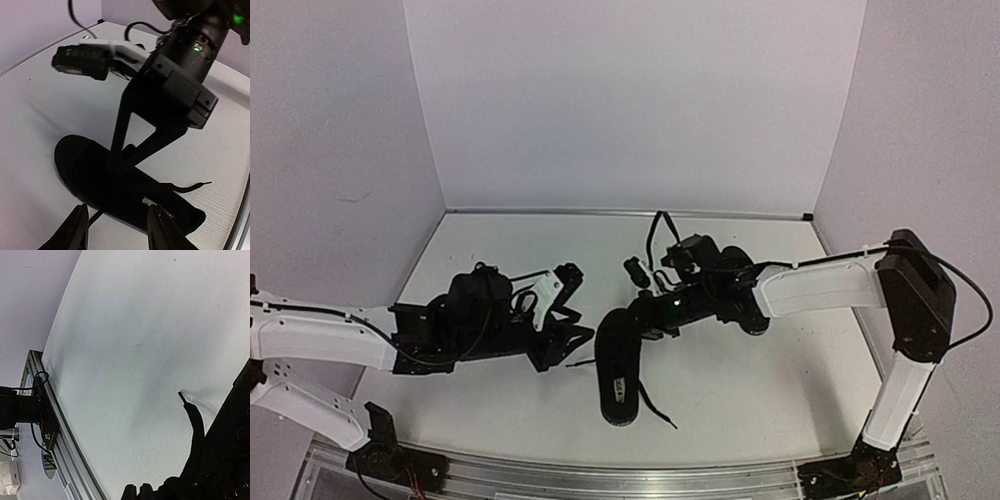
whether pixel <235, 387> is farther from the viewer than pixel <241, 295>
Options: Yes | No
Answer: No
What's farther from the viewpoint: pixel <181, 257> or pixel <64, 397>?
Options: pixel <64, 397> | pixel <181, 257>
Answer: pixel <64, 397>
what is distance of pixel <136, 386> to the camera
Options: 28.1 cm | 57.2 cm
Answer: 28.1 cm
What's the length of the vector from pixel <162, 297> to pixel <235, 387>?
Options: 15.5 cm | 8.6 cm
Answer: 15.5 cm
